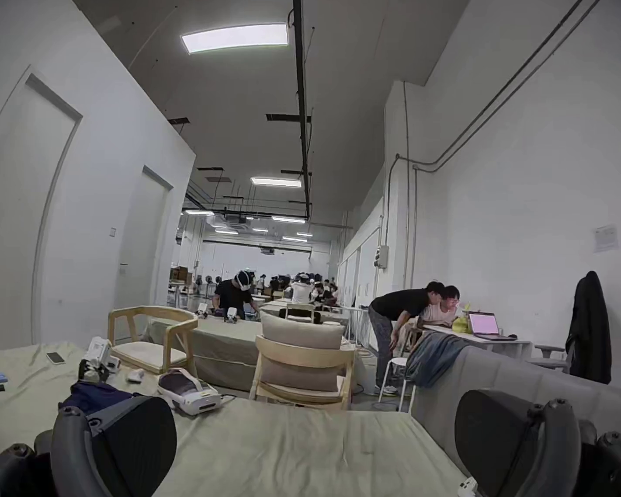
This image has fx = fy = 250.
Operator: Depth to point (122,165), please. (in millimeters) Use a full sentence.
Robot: Point (122,165) is at a depth of 2260 millimeters.
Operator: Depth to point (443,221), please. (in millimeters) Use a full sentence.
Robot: Point (443,221) is at a depth of 3362 millimeters.
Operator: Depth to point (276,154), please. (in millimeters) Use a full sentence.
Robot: Point (276,154) is at a depth of 7688 millimeters.
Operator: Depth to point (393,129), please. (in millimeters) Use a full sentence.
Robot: Point (393,129) is at a depth of 4429 millimeters.
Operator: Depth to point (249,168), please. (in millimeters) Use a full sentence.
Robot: Point (249,168) is at a depth of 8693 millimeters.
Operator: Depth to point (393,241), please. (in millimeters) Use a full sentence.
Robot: Point (393,241) is at a depth of 3859 millimeters.
